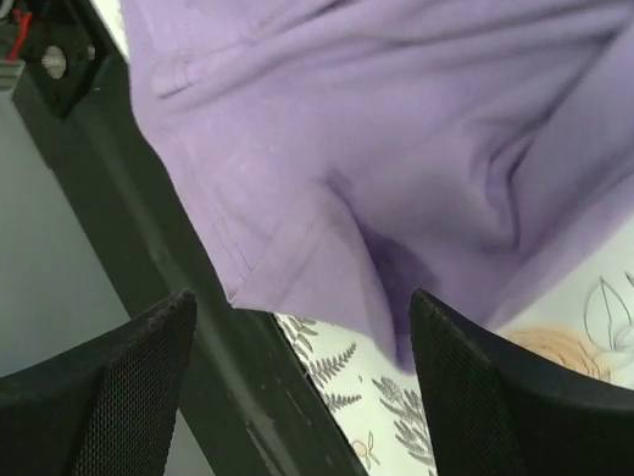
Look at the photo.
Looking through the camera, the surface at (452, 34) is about 173 millimetres away.
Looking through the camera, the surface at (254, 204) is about 243 millimetres away.
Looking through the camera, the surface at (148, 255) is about 303 millimetres away.
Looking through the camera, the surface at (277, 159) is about 229 millimetres away.
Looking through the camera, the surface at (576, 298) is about 172 millimetres away.
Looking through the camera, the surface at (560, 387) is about 75 millimetres away.
